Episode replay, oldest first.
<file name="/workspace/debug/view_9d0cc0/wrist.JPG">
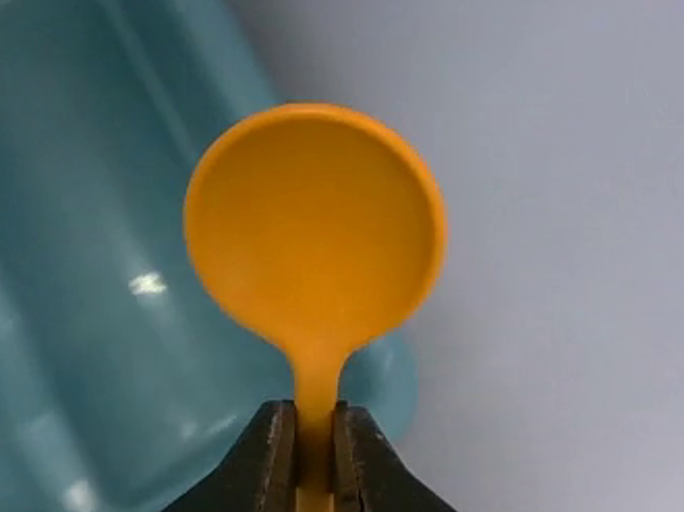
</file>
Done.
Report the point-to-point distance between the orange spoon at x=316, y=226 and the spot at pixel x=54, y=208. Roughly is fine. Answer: about 252 mm
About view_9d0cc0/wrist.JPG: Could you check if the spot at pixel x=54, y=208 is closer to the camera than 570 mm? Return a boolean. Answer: true
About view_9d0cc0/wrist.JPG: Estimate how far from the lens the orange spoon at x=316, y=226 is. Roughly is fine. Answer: about 131 mm
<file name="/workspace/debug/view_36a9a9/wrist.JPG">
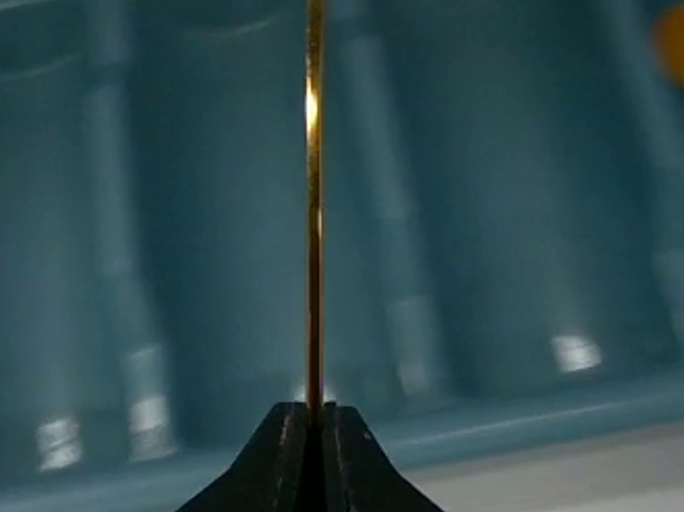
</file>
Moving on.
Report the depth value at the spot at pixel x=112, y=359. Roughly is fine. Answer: about 395 mm
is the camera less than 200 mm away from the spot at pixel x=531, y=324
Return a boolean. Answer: false
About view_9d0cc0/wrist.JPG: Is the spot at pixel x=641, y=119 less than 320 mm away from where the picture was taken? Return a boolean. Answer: true
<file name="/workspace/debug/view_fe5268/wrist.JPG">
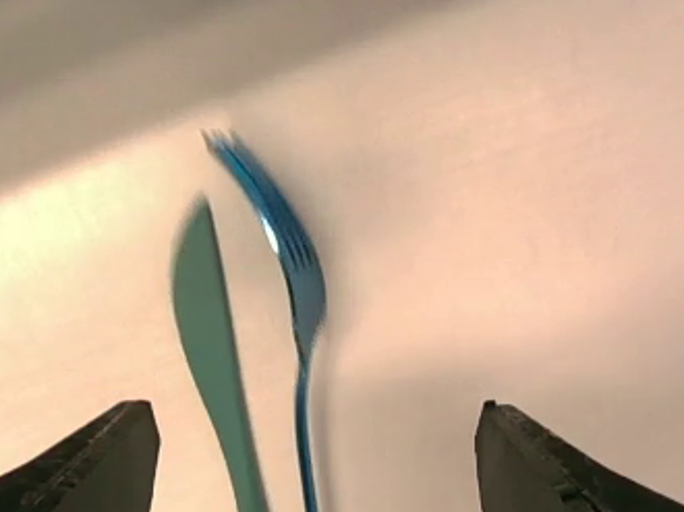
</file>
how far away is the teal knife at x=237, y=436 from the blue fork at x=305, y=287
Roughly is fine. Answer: about 45 mm
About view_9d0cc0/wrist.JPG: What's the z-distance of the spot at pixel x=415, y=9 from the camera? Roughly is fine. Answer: about 311 mm
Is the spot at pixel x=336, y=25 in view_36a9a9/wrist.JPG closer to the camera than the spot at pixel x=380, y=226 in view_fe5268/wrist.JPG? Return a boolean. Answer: false
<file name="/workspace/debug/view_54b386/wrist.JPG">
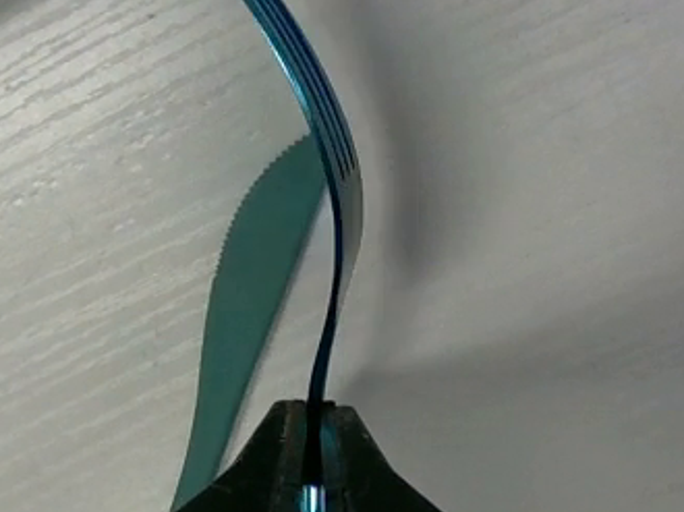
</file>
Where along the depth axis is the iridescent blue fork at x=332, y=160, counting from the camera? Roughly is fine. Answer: about 145 mm
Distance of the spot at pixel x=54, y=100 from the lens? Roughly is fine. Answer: about 155 mm
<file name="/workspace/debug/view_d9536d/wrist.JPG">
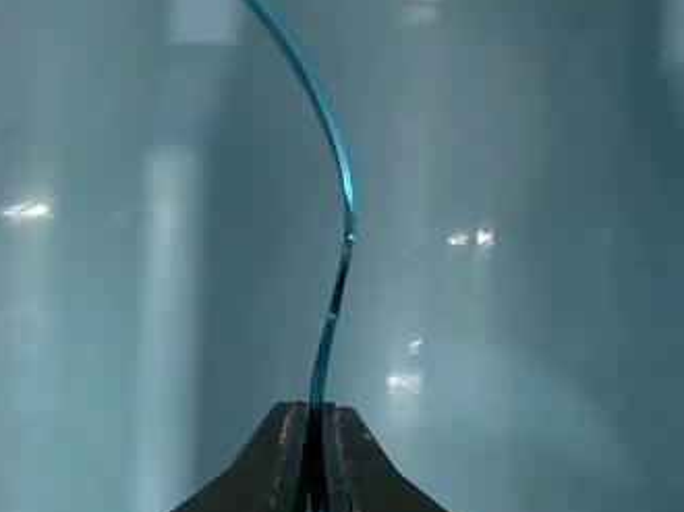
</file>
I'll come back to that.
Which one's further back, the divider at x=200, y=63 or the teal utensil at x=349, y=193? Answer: the teal utensil
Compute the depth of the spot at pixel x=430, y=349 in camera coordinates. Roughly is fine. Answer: about 229 mm
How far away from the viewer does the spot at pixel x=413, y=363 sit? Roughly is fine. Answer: about 229 mm
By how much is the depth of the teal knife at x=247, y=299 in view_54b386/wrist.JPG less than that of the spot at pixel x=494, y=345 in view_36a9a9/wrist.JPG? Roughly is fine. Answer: 238 mm
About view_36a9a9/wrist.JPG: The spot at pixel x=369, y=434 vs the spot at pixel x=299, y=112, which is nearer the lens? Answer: the spot at pixel x=369, y=434
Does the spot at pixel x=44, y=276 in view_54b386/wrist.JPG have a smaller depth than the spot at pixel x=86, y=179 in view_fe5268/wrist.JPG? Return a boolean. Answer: true
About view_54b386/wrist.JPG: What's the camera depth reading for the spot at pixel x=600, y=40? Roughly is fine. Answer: about 146 mm
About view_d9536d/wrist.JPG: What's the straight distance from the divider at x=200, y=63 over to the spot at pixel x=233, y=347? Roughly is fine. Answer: about 66 mm
